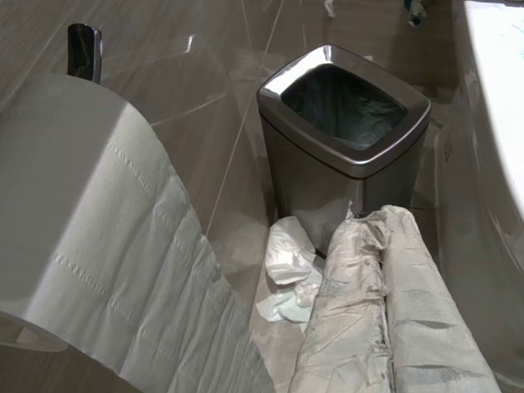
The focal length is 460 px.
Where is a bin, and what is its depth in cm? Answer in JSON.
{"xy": [343, 114], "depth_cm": 76.7}
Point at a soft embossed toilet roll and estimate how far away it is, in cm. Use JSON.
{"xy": [59, 244], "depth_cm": 16.3}
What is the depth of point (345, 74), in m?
0.712
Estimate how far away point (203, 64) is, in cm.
49.1
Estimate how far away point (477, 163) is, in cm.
48.3
